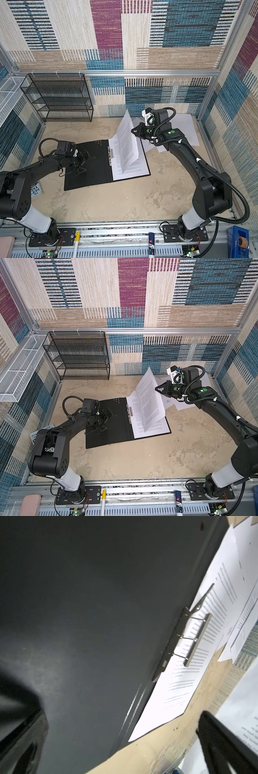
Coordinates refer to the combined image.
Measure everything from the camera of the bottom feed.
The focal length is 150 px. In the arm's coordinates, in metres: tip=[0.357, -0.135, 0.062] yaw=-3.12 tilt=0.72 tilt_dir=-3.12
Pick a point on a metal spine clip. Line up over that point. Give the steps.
Metal spine clip: at (192, 639)
Spot straight below the gripper: (89, 680)
Offset right in the image ~ 0.138 m
Offset up in the image ~ -0.008 m, ignoring height (the point only appears above the landing spot because of the viewpoint)
Image right, in the arm's axes = (cos(yaw), sin(yaw)) = (cos(-3.12), sin(-3.12)) = (-1.000, -0.022)
Image up, in the arm's axes = (-sin(yaw), cos(yaw)) = (0.022, -1.000)
Move = offset right * image right + offset up * image up = 0.138 * (-1.000, -0.022) + (-0.008) * (0.022, -1.000) = (-0.138, 0.005) m
Goal = tip + move = (0.357, -0.135) + (-0.138, 0.005) = (0.219, -0.130) m
Length of the move = sqrt((-0.138)**2 + 0.005**2) = 0.138 m
Lined up before moving (within 0.02 m)? 0.138 >= 0.02, so no
